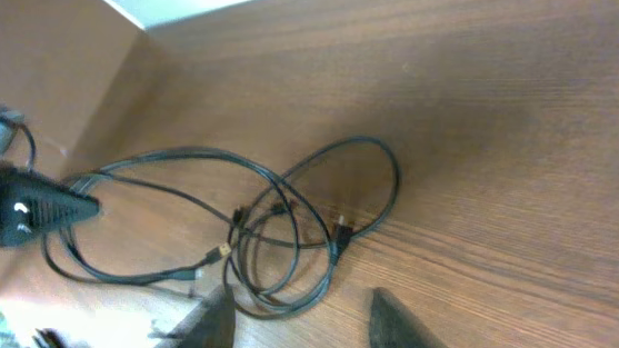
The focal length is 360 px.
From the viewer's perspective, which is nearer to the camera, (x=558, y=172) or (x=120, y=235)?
(x=558, y=172)

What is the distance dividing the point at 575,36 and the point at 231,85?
0.51 meters

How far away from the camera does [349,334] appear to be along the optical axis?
35.2 centimetres

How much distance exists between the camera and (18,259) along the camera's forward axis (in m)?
0.87

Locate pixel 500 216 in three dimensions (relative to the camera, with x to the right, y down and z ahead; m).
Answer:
(0.170, 0.038, 0.322)

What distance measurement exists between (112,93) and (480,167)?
97.0 cm

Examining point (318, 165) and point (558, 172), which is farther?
point (318, 165)

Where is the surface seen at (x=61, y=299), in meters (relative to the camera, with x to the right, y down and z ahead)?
(-0.473, 0.239, 0.677)

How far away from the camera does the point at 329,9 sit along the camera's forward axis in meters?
0.59

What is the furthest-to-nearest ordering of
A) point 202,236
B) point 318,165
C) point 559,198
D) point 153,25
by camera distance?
point 153,25, point 202,236, point 318,165, point 559,198

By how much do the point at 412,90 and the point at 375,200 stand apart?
14.3 cm

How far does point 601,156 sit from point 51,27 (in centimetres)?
112.6

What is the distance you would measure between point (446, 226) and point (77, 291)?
0.66 m

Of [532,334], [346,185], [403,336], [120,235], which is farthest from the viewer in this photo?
[120,235]

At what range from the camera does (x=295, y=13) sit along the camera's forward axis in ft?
2.11

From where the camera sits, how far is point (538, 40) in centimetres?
37.0

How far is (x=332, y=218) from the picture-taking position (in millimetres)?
418

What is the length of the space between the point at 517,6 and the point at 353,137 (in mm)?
233

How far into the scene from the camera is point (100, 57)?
98.5 centimetres

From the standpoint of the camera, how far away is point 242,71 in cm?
65.8

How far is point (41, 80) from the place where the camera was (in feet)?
2.92

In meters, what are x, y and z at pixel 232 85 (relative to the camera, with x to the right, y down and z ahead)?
(-0.141, -0.163, 0.659)

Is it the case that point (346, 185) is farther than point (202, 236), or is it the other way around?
point (202, 236)
